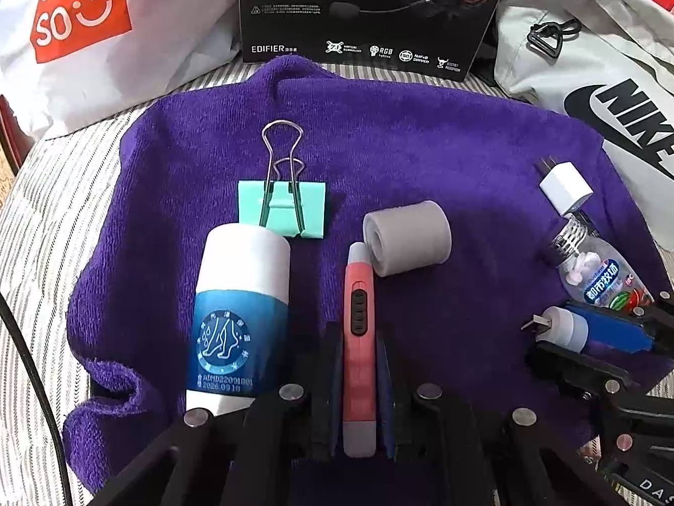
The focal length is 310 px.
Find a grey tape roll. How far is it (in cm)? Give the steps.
Position in the image: (408, 237)
Endpoints: (368, 246), (450, 228)
Span in the image = sqrt((450 - 368)^2 + (246 - 228)^2) = 84 px
Physical span ≈ 3.6 cm
Depth = focal length * physical span / span in the image = 310 * 3.6 / 84 = 13.3 cm
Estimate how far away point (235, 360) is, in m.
0.085
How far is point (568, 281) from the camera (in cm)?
14.2
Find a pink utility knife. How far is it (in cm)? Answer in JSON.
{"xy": [358, 307], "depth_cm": 11.8}
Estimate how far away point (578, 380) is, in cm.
9.9
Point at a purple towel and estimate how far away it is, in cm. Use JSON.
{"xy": [413, 146], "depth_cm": 18.4}
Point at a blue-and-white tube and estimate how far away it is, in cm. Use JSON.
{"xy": [242, 302], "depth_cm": 9.4}
